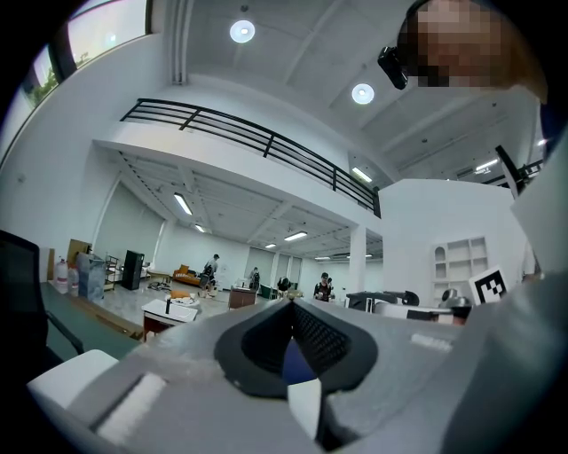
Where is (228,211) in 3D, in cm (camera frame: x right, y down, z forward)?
(-163.3, -52.7, 352.1)

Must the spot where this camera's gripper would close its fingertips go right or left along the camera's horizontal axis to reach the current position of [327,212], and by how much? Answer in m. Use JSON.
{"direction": "right", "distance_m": 0.719}

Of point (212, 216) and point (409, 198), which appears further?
point (212, 216)

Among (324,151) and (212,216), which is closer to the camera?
(324,151)

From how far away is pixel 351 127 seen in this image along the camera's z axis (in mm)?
3393

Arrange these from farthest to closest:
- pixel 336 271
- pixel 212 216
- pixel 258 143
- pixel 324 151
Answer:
1. pixel 336 271
2. pixel 212 216
3. pixel 324 151
4. pixel 258 143

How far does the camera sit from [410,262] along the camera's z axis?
6.734ft

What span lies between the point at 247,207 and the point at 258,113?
2205 mm

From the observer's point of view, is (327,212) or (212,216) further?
(212,216)

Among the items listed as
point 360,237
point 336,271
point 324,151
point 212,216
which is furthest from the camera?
point 336,271

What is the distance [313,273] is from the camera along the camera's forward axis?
6.523m

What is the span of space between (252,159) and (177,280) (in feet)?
20.071

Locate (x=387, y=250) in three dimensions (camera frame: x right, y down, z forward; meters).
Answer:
(2.271, 0.458, 2.617)

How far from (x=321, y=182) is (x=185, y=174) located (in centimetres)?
257.4

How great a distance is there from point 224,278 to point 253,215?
4078mm

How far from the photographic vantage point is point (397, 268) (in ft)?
7.501

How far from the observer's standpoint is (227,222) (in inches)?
172.52

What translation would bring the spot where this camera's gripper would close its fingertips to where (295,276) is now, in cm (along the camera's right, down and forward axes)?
(39.2, 232.5, 660.1)

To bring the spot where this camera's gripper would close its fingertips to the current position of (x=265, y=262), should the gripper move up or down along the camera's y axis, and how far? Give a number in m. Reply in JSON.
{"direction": "down", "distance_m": 1.601}

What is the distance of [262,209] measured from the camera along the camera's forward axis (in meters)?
3.101

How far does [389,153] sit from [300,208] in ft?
15.050

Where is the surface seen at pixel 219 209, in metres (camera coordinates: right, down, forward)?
(-1.901, -0.583, 3.503)

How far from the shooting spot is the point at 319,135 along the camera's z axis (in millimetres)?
3129

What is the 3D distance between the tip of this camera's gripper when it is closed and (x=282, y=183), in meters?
1.963

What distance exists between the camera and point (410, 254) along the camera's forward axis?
209.7 centimetres

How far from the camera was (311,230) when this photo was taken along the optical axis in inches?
157.87

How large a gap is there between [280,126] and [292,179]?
1701 millimetres
